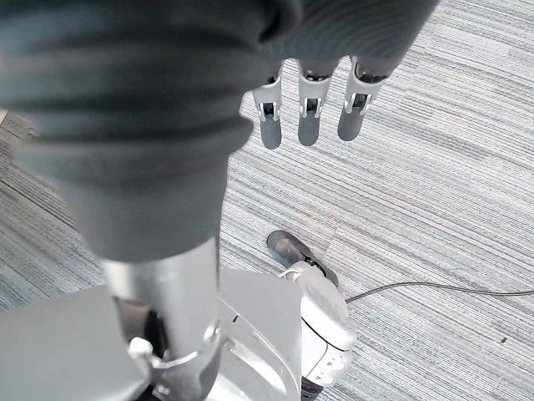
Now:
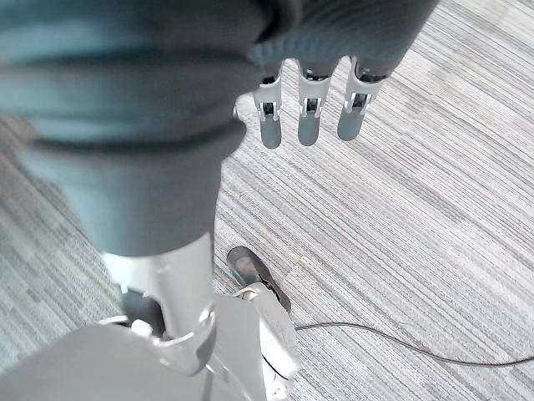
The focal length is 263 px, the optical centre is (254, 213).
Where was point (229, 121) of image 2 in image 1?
on the gripper
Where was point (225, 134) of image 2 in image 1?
on the gripper
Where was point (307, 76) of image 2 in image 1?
on the gripper
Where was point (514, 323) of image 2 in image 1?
out of view
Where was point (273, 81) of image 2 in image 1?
on the gripper
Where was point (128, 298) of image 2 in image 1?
on the gripper
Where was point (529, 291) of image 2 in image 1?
out of view
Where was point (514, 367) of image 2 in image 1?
out of view
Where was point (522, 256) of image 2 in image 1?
out of view
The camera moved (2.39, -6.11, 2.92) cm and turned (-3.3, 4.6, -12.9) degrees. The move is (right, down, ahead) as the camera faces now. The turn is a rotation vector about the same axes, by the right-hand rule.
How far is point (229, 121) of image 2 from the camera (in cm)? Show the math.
Same point in image 1: it moves with the camera, so can't triangulate
Depth ≈ 6.1 cm
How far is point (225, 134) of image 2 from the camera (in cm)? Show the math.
Same point in image 1: it moves with the camera, so can't triangulate
Depth ≈ 6.1 cm
